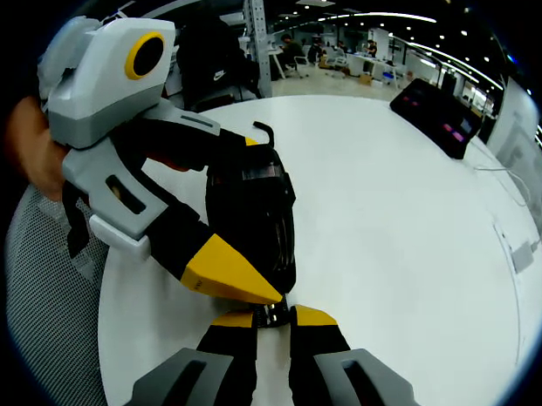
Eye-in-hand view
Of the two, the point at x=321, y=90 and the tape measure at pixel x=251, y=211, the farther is the point at x=321, y=90.
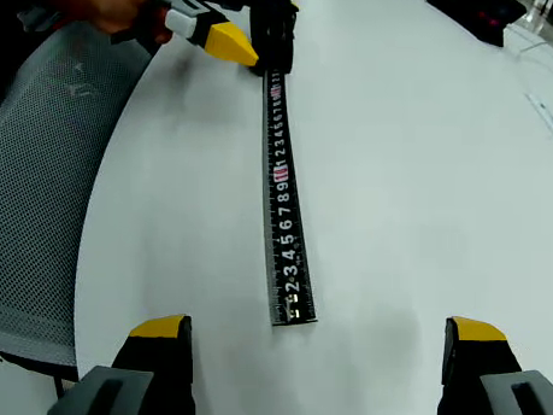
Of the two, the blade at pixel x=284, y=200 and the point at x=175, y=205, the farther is the point at x=175, y=205.
